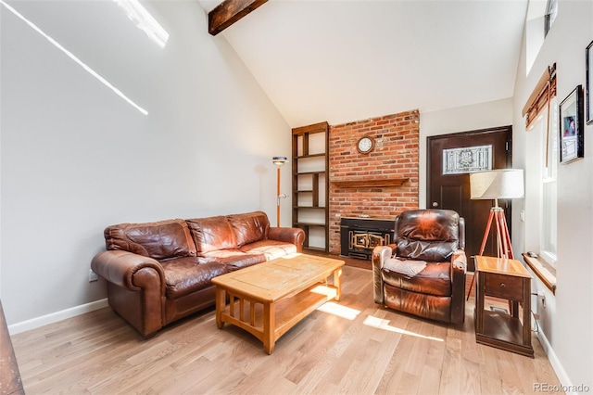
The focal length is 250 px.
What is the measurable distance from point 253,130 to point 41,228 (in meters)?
2.84

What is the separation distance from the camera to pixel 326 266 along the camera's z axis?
2.38 meters

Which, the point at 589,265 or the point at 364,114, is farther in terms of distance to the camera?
the point at 364,114

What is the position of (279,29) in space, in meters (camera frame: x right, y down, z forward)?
(-0.23, -2.25, 3.34)

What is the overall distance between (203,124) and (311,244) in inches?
115

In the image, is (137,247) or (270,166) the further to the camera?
(270,166)

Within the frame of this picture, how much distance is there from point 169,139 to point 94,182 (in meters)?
0.91

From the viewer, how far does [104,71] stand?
2.49 m

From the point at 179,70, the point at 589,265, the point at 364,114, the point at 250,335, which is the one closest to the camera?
the point at 589,265

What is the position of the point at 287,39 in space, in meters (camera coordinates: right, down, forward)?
(-0.12, -2.16, 3.42)

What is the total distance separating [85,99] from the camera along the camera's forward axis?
7.76ft

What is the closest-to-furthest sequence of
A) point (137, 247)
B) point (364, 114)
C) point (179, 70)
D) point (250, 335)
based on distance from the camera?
1. point (250, 335)
2. point (137, 247)
3. point (179, 70)
4. point (364, 114)

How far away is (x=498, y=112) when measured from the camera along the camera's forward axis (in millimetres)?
3258

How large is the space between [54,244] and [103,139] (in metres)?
1.05

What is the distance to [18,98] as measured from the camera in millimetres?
2020

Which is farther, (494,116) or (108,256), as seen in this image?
(494,116)

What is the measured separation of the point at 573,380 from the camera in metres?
1.31

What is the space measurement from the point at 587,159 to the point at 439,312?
57.3 inches

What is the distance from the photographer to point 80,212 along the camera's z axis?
234cm

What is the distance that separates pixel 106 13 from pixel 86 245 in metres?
2.30

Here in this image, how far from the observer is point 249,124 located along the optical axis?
13.4 ft

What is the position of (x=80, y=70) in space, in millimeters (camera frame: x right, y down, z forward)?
(-2024, -1192, 2336)

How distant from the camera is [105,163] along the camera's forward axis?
2484mm
